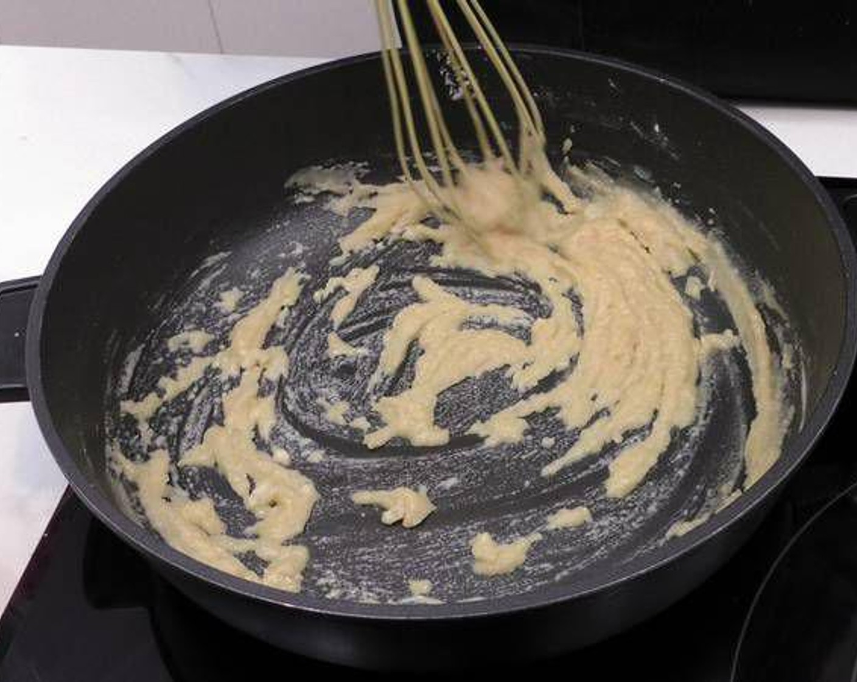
range to the non-stick pan interior at (460, 478) (centimeters) ... 56
range to the point at (453, 263) (centimeters) ... 64
range to the point at (806, 57) (centimeters) ... 62
range to the point at (360, 220) (centimeters) ... 65
range to the point at (288, 572) (centimeters) ... 55
the non-stick pan interior at (460, 478) / the point at (360, 220) distance (centimeters) ... 13
